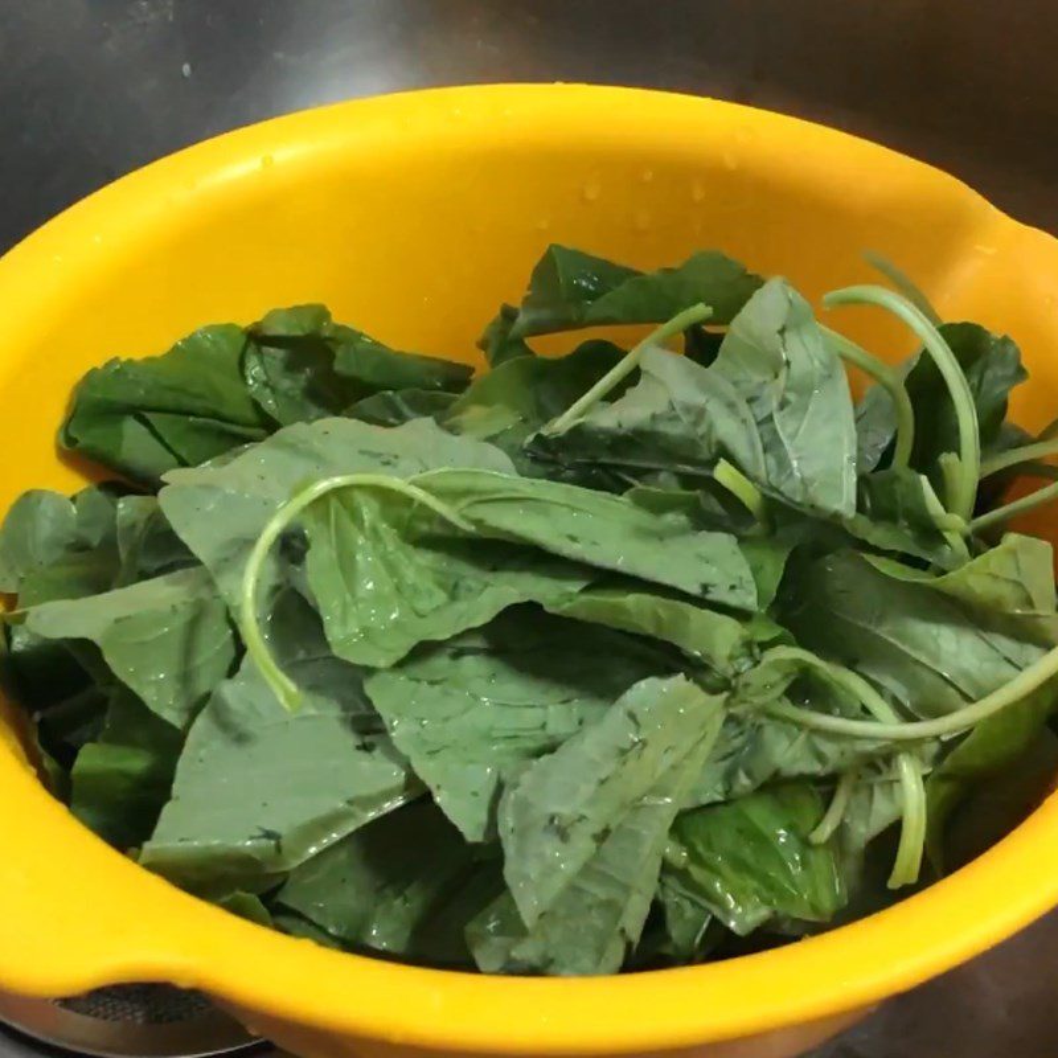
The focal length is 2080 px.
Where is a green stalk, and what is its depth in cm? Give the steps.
Location: (903, 763)
Endpoints: (798, 647), (917, 880)
Span in the image = √((917 - 798)² + (880 - 647)²) = 262 px
Physical span ≈ 6.1 cm
Distance = focal length × physical span / span in the image = 2080 × 6.1 / 262 = 48.4 cm
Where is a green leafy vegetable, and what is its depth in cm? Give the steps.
Location: (286, 470)
Endpoints: (172, 525), (484, 443)
Span in the image = √((484 - 172)² + (525 - 443)²) = 323 px
Physical span ≈ 7.9 cm
Distance = focal length × physical span / span in the image = 2080 × 7.9 / 323 = 50.9 cm
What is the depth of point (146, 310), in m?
0.58
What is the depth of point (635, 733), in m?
0.47
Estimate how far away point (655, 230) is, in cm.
61.1
